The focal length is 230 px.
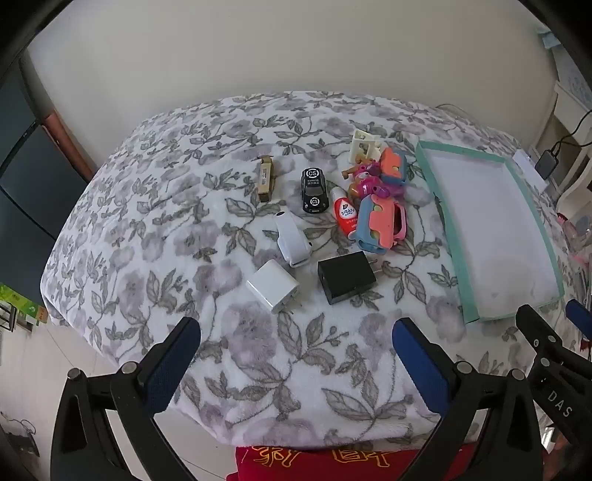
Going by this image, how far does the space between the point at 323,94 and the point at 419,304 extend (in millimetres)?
531

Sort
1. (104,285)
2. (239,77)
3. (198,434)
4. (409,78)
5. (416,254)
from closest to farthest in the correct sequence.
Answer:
(198,434), (416,254), (104,285), (409,78), (239,77)

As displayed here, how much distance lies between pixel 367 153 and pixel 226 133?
0.305 metres

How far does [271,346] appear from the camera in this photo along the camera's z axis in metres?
0.226

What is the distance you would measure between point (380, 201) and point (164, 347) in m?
0.256

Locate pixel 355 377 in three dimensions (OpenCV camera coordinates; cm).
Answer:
(6.1, 12.5, 20.1)

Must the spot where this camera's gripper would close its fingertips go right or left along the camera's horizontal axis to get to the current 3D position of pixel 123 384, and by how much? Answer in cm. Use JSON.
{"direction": "left", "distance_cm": 5.9}

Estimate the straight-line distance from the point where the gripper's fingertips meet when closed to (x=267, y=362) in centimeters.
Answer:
12.2

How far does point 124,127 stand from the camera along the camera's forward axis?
679 millimetres

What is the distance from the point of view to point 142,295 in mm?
272

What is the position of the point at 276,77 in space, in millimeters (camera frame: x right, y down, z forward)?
(-51, -489, 487)

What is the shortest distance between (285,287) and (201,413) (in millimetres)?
176

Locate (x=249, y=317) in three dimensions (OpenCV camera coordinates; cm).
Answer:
(-5.1, 7.1, 24.4)

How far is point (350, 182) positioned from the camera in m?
0.319

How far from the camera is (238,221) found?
12.12 inches

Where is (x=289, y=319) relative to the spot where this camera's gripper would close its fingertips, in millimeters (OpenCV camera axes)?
(-6, 36, 108)

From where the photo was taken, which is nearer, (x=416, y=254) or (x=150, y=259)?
(x=416, y=254)

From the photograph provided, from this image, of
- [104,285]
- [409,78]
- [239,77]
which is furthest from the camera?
[239,77]

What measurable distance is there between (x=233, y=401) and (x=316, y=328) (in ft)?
0.402

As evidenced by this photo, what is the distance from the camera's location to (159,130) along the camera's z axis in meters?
0.521

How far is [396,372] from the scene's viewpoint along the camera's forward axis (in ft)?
0.645

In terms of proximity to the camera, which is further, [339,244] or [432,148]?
[432,148]

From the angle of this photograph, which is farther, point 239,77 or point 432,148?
point 239,77

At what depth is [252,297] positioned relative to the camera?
0.835ft

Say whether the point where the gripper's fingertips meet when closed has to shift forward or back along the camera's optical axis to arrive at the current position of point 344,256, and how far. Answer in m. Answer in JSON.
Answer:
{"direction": "forward", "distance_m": 0.105}

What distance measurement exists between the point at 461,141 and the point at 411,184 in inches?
9.20

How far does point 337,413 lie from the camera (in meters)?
0.184
